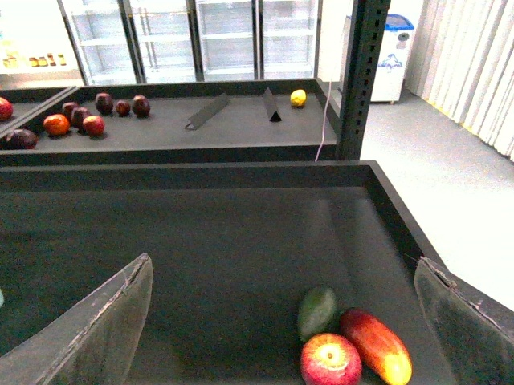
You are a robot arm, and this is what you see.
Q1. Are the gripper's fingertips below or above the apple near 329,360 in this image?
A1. Above

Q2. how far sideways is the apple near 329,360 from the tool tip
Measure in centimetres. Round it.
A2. Right 9 cm

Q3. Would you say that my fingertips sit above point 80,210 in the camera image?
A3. No

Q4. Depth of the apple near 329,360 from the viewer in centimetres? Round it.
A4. 41 cm

